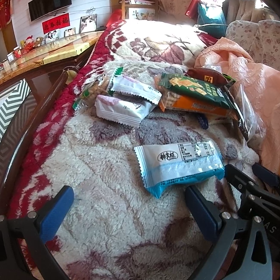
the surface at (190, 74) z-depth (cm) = 16.7
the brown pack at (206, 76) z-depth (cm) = 15.6
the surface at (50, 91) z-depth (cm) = 19.7
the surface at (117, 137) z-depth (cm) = 12.8
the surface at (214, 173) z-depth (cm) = 10.0
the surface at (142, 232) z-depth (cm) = 8.6
